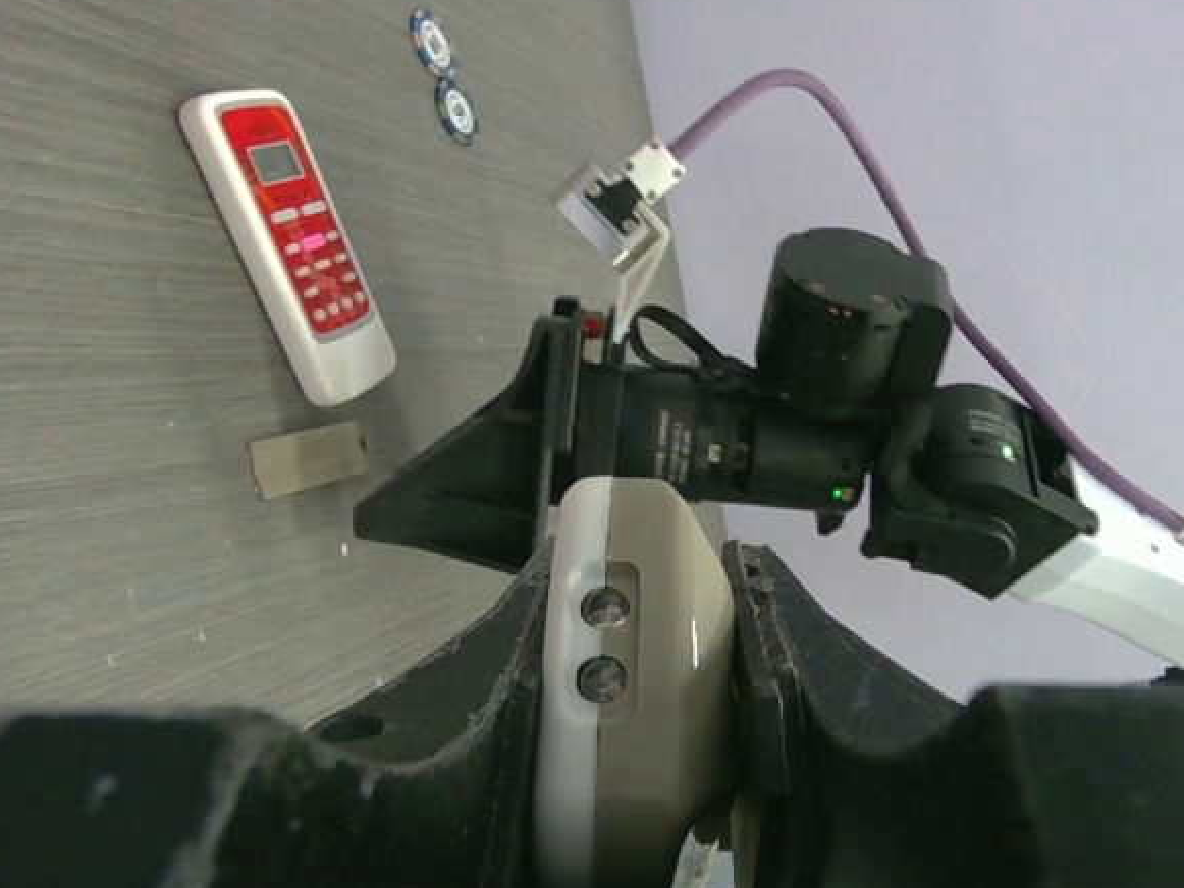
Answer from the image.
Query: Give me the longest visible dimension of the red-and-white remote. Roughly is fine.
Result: Best guess, 5 in.
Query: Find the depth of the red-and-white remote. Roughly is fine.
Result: I'd say 14 in.
